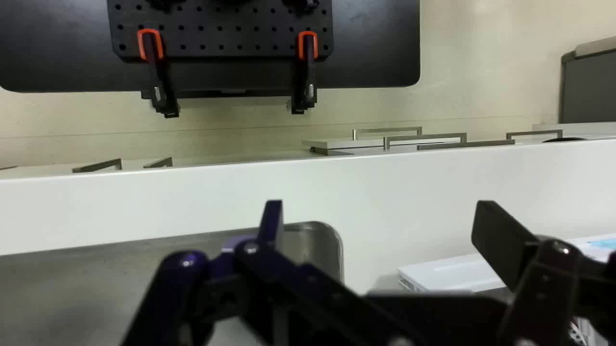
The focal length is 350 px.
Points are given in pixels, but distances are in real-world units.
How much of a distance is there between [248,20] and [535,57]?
1.545 m

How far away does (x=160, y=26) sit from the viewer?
548mm

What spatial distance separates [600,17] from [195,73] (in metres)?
1.980

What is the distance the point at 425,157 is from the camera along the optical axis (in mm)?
594

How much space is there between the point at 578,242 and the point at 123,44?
0.842m

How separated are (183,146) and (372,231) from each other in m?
1.008

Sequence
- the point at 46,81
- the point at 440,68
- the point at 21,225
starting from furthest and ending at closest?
the point at 440,68 → the point at 46,81 → the point at 21,225

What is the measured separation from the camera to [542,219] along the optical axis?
2.151 ft

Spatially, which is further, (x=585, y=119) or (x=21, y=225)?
(x=585, y=119)

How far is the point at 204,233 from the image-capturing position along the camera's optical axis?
537mm

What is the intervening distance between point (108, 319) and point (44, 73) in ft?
1.451

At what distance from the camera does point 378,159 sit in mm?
577

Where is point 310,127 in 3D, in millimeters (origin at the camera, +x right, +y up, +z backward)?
(-2, 193, -1439)

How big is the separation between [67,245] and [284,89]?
40.5 cm

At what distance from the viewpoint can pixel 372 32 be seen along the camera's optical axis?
25.33 inches

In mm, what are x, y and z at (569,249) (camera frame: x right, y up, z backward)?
(84, -24, -114)

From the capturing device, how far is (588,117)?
1516 millimetres

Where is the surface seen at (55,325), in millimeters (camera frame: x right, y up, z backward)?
(-459, -271, -636)

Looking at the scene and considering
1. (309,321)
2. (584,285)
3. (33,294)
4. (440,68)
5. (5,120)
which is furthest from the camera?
(440,68)

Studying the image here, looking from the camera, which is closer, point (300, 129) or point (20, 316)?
point (20, 316)

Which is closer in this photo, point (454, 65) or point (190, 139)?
point (190, 139)

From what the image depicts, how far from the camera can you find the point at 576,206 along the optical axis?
2.199 ft

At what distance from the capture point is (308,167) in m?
0.553
